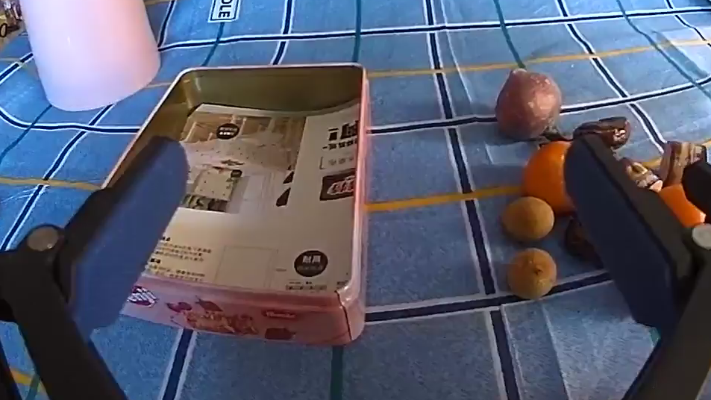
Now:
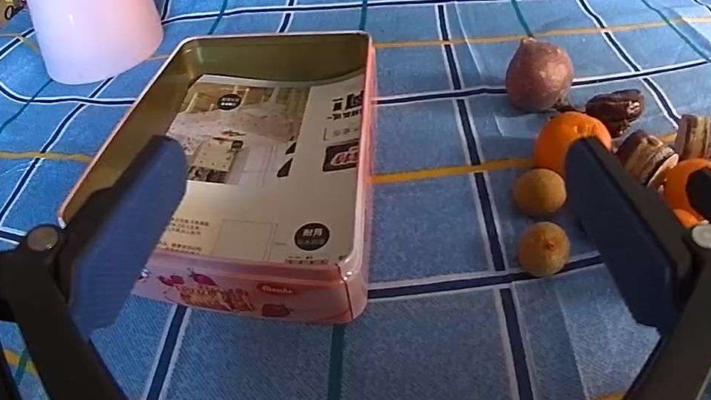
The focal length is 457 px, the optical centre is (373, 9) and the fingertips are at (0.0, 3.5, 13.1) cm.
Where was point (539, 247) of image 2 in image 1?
[527, 271]
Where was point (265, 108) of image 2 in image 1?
[263, 137]
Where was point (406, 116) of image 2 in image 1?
[400, 144]
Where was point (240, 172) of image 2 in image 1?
[240, 200]
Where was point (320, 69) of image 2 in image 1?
[316, 99]
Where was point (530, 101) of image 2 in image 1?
[520, 130]
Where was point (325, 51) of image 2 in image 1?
[320, 81]
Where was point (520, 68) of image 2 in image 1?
[509, 98]
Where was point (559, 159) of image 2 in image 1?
[548, 185]
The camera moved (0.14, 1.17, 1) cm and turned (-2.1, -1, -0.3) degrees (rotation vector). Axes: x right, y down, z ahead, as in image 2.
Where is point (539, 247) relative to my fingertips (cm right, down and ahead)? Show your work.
Match in image 1: (527, 271)
Lens distortion: too large to triangulate
Depth ≈ 17.9 cm
Right of the camera ≈ 7.6 cm
Down from the camera ≈ 10.9 cm
Offset = (right, down, depth) − fingertips = (7.6, 10.9, 17.9) − (0.0, 3.5, 13.1) = (7.6, 7.4, 4.8) cm
Between the fingers? no
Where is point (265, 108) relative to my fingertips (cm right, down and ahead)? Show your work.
Match in image 1: (263, 137)
Lens distortion: too large to triangulate
Depth ≈ 32.4 cm
Right of the camera ≈ -7.9 cm
Down from the camera ≈ 7.2 cm
Offset = (right, down, depth) − fingertips = (-7.9, 7.2, 32.4) − (0.0, 3.5, 13.1) = (-7.9, 3.7, 19.3) cm
Between the fingers? no
